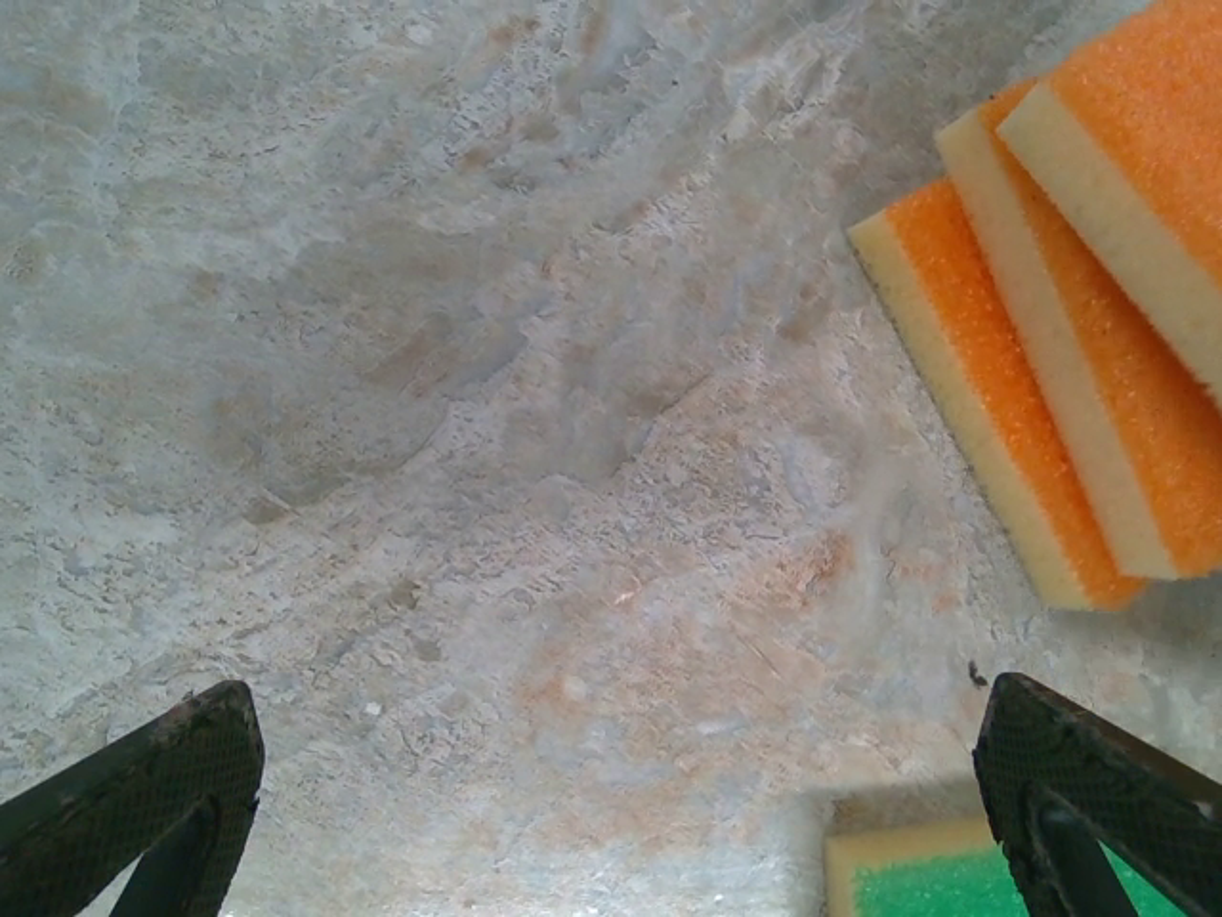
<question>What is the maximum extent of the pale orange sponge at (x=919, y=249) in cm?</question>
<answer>11.5 cm</answer>
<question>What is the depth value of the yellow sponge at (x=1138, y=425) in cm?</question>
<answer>16.9 cm</answer>
